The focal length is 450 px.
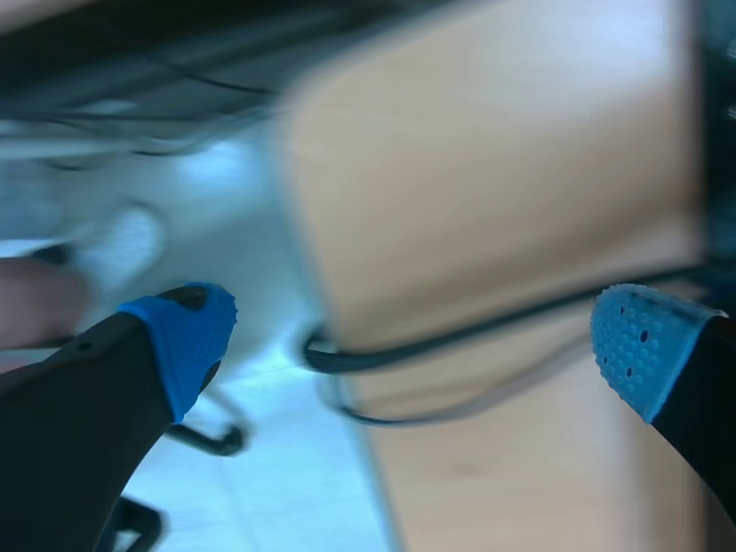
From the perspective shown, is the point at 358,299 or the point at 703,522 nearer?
the point at 358,299

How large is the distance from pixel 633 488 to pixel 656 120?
0.270m

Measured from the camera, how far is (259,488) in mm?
1318

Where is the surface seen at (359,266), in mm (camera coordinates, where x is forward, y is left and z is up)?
(295, 8, 12)

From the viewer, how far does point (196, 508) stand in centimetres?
135.6

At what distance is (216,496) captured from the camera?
4.387 feet

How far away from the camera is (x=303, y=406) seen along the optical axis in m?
1.209

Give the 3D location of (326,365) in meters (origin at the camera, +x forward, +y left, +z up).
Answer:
(0.308, 0.031, -0.055)

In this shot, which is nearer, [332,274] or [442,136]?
[442,136]

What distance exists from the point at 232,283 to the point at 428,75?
929mm

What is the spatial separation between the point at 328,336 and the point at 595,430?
20.7 centimetres

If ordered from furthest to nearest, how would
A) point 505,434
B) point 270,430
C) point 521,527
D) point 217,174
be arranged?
1. point 270,430
2. point 217,174
3. point 521,527
4. point 505,434

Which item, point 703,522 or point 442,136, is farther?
point 703,522

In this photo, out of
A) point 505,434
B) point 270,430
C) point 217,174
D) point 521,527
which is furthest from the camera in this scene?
point 270,430

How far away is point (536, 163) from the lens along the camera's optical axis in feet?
0.880

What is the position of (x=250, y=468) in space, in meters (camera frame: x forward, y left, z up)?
(1.293, 0.348, -0.529)

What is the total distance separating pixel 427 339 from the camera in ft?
0.930

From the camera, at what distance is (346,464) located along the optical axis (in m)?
1.270

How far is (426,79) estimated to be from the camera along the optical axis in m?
0.256

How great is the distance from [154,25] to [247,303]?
2.579 feet

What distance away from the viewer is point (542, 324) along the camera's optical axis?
0.991 ft

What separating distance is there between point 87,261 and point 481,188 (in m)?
1.122

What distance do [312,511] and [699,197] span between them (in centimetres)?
134.5
